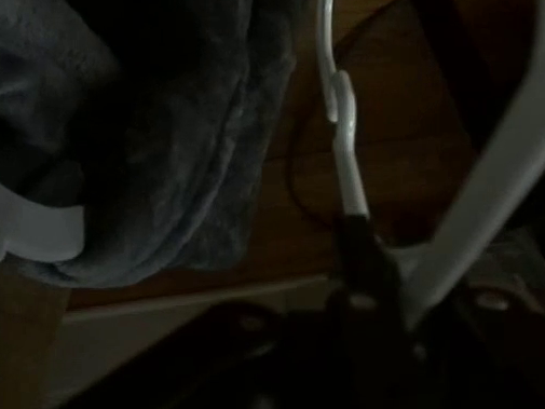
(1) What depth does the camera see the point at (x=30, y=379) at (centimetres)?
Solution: 104.3
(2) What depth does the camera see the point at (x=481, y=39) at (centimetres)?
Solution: 115.4
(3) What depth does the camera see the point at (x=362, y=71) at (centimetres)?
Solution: 116.9
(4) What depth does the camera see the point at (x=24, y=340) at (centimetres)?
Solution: 103.5
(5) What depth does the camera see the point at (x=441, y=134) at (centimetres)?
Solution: 128.3
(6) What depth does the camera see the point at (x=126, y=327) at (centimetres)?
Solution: 148.2
